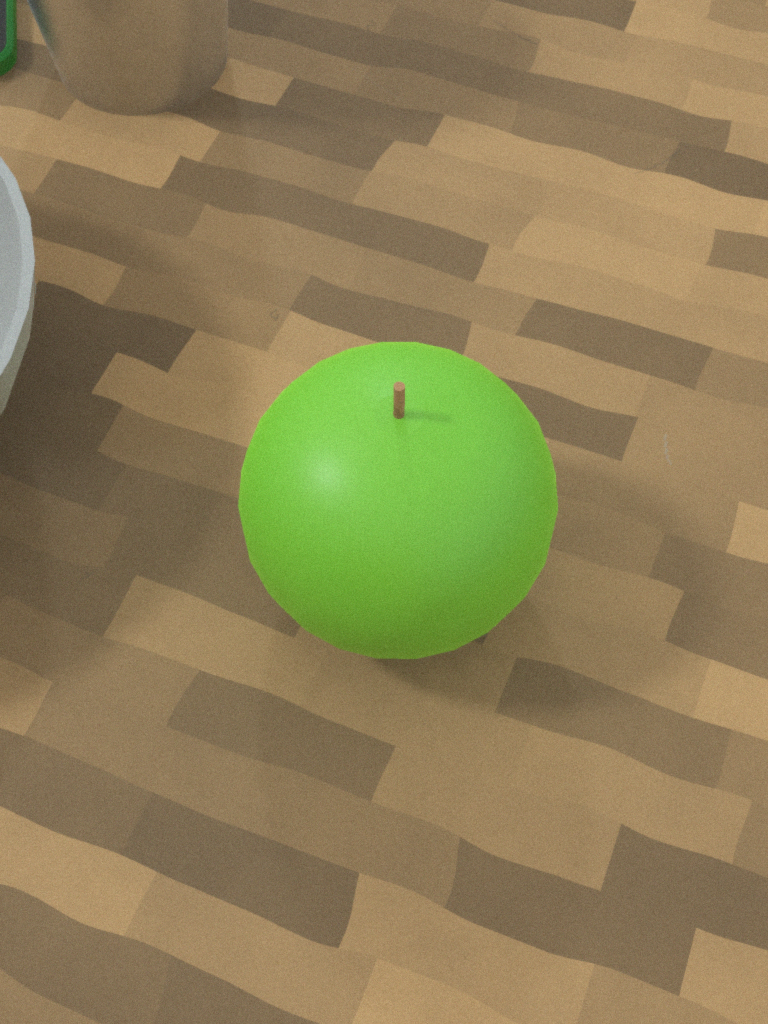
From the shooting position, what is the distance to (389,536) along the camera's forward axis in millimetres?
259

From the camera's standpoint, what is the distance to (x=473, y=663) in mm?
312

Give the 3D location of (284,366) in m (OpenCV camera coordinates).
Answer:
(-0.030, -0.044, 0.363)

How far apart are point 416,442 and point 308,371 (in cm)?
4.0

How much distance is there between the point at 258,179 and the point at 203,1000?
10.15 inches

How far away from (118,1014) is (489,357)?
206 millimetres

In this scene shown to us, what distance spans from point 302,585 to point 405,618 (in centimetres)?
2.4

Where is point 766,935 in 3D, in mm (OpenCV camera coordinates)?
(87, 97, 277)

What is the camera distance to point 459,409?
0.268 meters

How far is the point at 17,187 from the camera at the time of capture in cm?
32.4

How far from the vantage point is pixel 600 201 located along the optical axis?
398mm

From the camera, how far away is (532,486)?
0.272 meters

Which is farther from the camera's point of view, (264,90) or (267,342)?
(264,90)

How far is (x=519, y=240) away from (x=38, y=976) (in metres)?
0.255

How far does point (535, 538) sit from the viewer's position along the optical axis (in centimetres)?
27.5

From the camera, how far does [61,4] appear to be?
380 millimetres

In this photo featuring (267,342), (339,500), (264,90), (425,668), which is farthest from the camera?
(264,90)

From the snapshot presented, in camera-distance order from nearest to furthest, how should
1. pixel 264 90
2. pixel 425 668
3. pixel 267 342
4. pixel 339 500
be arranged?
pixel 339 500, pixel 425 668, pixel 267 342, pixel 264 90

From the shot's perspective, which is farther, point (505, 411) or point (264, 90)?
point (264, 90)

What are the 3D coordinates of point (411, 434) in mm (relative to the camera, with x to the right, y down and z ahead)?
(6, -17, 263)

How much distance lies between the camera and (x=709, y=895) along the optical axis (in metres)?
0.281

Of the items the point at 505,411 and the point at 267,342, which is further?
the point at 267,342
